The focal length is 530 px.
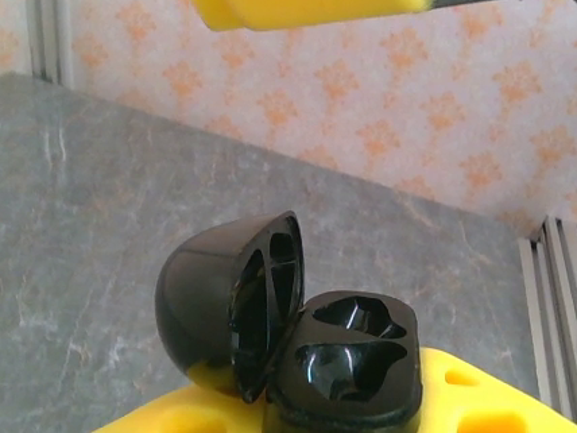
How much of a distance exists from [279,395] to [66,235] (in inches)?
18.66

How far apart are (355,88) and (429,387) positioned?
62.4 centimetres

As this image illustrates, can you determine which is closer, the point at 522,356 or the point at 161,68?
the point at 522,356

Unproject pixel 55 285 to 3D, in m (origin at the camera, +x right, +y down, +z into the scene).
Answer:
(-0.188, 0.055, 0.451)

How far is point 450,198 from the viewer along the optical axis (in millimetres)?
708

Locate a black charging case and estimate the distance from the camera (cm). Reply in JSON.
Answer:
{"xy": [343, 368], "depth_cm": 8.2}

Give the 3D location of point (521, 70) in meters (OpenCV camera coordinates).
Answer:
(0.274, -0.171, 0.594)

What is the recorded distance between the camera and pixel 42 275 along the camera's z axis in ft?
1.498

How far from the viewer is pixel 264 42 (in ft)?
2.220

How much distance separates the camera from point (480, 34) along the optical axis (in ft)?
1.930

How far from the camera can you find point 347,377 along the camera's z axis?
0.082m

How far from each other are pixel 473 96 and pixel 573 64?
0.116m

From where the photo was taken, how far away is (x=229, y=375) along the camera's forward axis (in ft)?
0.220

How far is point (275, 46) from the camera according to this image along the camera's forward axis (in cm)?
67.5

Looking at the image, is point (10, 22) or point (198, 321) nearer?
point (198, 321)

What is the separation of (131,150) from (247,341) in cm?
59.5

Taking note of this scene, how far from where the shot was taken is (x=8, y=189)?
0.539 metres

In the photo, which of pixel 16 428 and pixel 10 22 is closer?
pixel 16 428
